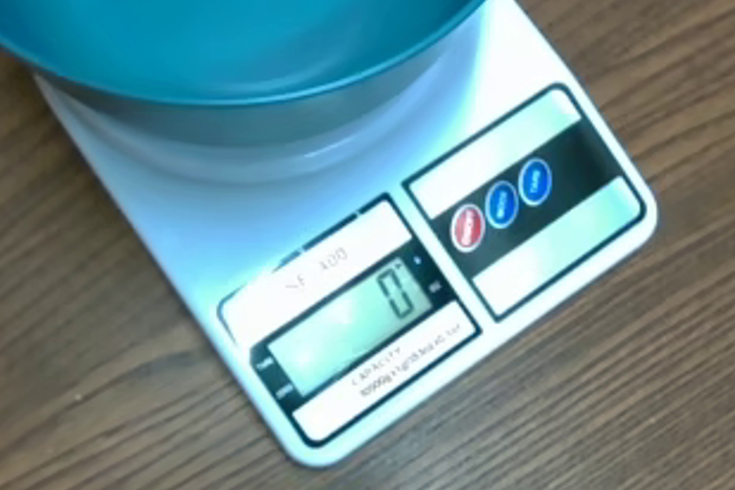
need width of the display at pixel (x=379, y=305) The physical width of the display at pixel (x=379, y=305) comes out to 0.020 m.
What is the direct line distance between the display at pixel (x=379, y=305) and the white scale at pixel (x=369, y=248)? The display at pixel (x=379, y=305) and the white scale at pixel (x=369, y=248) sit about 0.019 m from each other.
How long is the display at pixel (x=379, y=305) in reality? The overall length of the display at pixel (x=379, y=305) works out to 0.050 m.
